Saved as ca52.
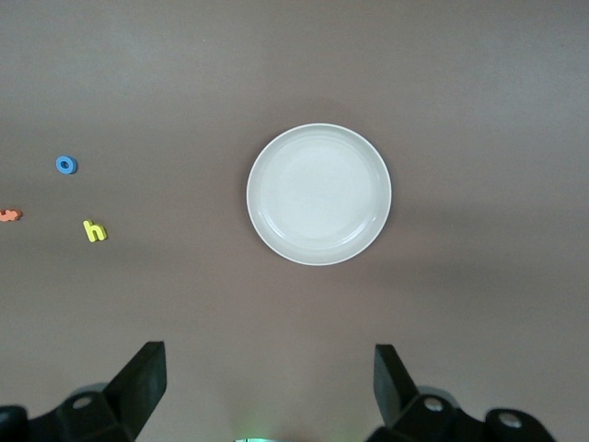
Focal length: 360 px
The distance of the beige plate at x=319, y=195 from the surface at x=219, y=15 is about 26.8 centimeters.
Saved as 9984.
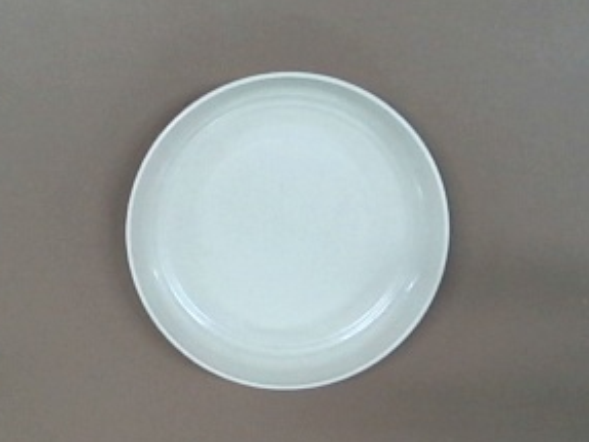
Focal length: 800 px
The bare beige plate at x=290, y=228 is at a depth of 51.1 centimeters.
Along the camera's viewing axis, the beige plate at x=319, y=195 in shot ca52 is 50.9 centimeters out.
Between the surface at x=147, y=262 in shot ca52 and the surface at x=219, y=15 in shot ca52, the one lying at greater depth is the surface at x=147, y=262 in shot ca52.
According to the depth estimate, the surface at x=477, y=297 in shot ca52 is 55.1 centimeters from the camera.
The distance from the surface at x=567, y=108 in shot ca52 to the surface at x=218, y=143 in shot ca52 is 47.4 centimeters.
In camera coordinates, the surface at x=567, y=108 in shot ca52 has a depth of 47.3 centimeters.
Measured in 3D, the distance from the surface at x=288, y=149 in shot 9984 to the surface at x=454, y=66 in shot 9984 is 11.2 centimeters.
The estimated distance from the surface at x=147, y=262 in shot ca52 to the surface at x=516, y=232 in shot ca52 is 55.9 centimeters.
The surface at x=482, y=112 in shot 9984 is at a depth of 50.8 centimeters.
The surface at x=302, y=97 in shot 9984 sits 48.8 centimeters from the camera.
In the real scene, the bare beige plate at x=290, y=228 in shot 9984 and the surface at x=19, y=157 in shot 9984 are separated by 17.8 centimeters, point to point.
